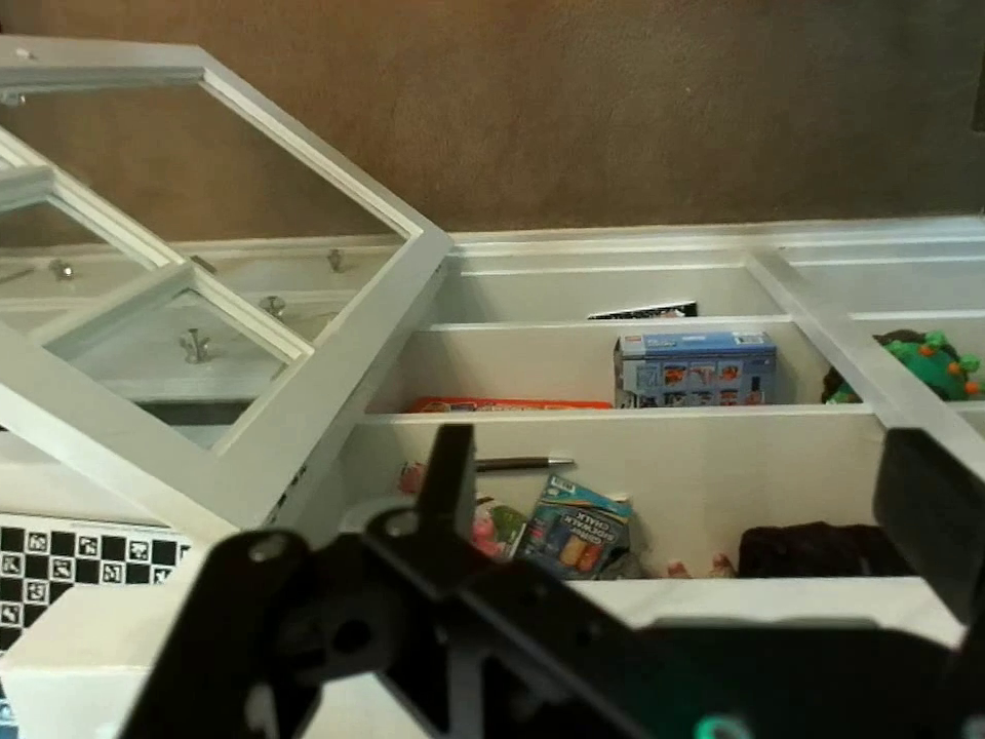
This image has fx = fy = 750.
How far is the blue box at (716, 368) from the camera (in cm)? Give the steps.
True size ≈ 20.2 cm
Opposite edges: (615, 370), (779, 367)
Size in the image = √((779 − 615)² + (370 − 367)²) = 164 px
Distance from the camera = focal length × true size ÷ size in the image = 750 × 20.2 ÷ 164 = 92.4 cm
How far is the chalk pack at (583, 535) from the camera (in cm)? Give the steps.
True size ≈ 10.0 cm
Opposite edges: (532, 516), (626, 551)
Size in the image = √((626 − 532)² + (551 − 516)²) = 100 px
Distance from the camera = focal length × true size ÷ size in the image = 750 × 10.0 ÷ 100 = 75.0 cm
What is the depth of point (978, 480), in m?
0.132
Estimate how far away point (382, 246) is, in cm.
119.8
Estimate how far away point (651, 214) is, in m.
1.321
